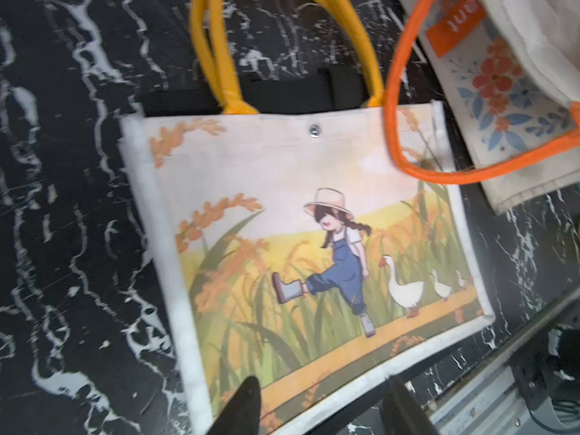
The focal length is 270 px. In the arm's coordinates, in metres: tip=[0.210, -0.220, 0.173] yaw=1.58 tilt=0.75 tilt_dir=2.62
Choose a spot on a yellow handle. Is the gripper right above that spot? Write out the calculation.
Yellow handle: at (217, 63)
Where the gripper would land: (251, 330)
Offset right in the image ≈ -0.037 m
Offset up in the image ≈ 0.195 m
Image right, in the arm's axes = (cos(yaw), sin(yaw)) = (cos(1.58), sin(1.58)) = (-0.009, 1.000)
Image up, in the arm's axes = (-sin(yaw), cos(yaw)) = (-1.000, -0.009)
Move = offset right × image right + offset up × image up = -0.037 × (-0.009, 1.000) + 0.195 × (-1.000, -0.009) = (-0.195, -0.039) m
New position = tip + move = (0.210, -0.220) + (-0.195, -0.039) = (0.015, -0.259) m
Length of the move = √((-0.195)² + (-0.039)²) = 0.199 m
Lined up (within 0.02 m)? 0.199 ≥ 0.02, so no
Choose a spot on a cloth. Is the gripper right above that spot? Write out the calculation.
Cloth: at (342, 276)
Where the gripper would land: (251, 330)
Offset right in the image ≈ 0.082 m
Offset up in the image ≈ 0.039 m
Image right, in the arm's axes = (cos(yaw), sin(yaw)) = (cos(1.58), sin(1.58)) = (-0.009, 1.000)
Image up, in the arm's axes = (-sin(yaw), cos(yaw)) = (-1.000, -0.009)
Move = offset right × image right + offset up × image up = 0.082 × (-0.009, 1.000) + 0.039 × (-1.000, -0.009) = (-0.040, 0.082) m
New position = tip + move = (0.210, -0.220) + (-0.040, 0.082) = (0.170, -0.138) m
Length of the move = √((-0.040)² + 0.082²) = 0.091 m
Lined up (within 0.02 m)? 0.091 ≥ 0.02, so no
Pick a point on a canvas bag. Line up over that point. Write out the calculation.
Canvas bag: at (228, 176)
Where the gripper would land: (251, 330)
Offset right in the image ≈ -0.024 m
Offset up in the image ≈ 0.113 m
Image right, in the arm's axes = (cos(yaw), sin(yaw)) = (cos(1.58), sin(1.58)) = (-0.009, 1.000)
Image up, in the arm's axes = (-sin(yaw), cos(yaw)) = (-1.000, -0.009)
Move = offset right × image right + offset up × image up = -0.024 × (-0.009, 1.000) + 0.113 × (-1.000, -0.009) = (-0.113, -0.025) m
New position = tip + move = (0.210, -0.220) + (-0.113, -0.025) = (0.097, -0.245) m
Length of the move = √((-0.113)² + (-0.025)²) = 0.116 m
Lined up to begin with (within 0.02 m)? 0.116 ≥ 0.02, so no
